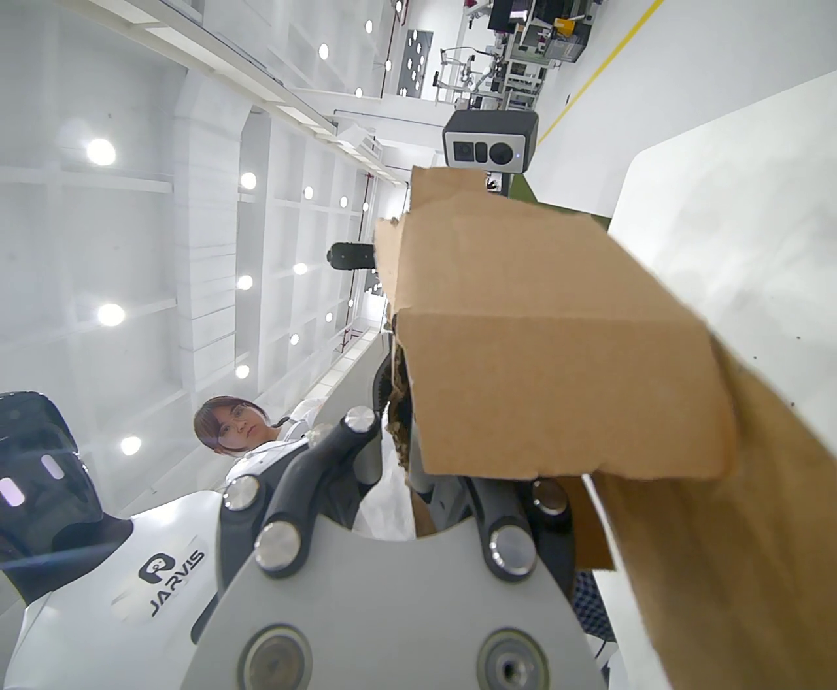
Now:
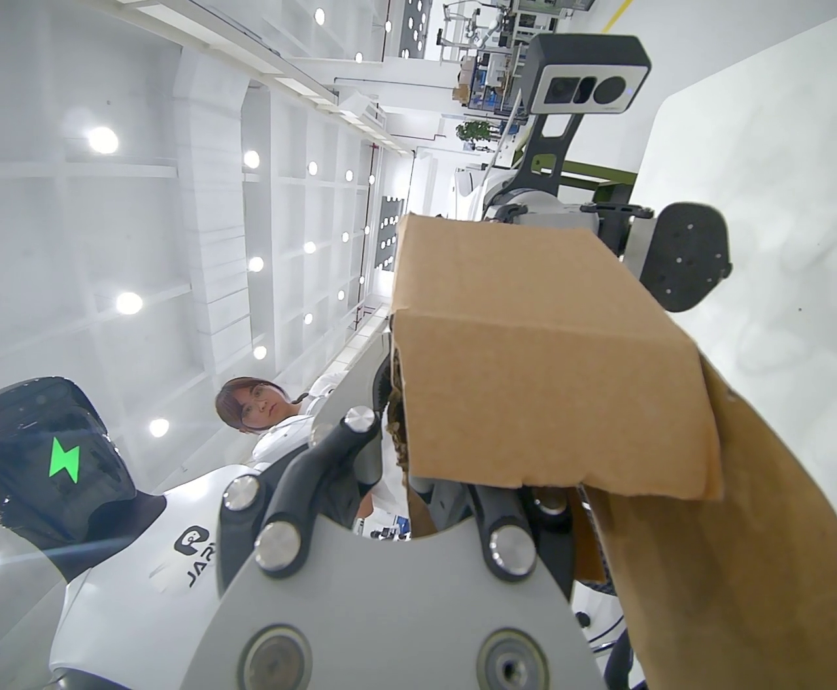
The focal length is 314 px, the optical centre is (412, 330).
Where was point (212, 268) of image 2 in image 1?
[199, 284]
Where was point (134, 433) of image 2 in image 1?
[104, 450]
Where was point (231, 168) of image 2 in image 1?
[227, 188]
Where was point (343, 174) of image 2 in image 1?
[338, 200]
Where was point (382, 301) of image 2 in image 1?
[370, 325]
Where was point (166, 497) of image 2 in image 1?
[133, 522]
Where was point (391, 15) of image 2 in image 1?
[391, 55]
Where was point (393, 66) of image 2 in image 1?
[391, 103]
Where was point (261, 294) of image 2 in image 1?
[248, 312]
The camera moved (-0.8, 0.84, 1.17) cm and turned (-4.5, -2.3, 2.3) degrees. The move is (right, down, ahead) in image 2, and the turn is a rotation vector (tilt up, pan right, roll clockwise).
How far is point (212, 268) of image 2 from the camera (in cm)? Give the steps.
Match in image 1: (199, 284)
Lens distortion: small
With the camera's turn undone = (199, 284) rotated by (4.5, 2.3, -2.3) degrees = (212, 268)
Parallax in x = 212 - 212 = 0 px, too small to triangulate
Depth ≈ 409.8 cm
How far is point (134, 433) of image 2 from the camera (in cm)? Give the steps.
Match in image 1: (104, 450)
Lens distortion: too large to triangulate
Depth ≈ 359.1 cm
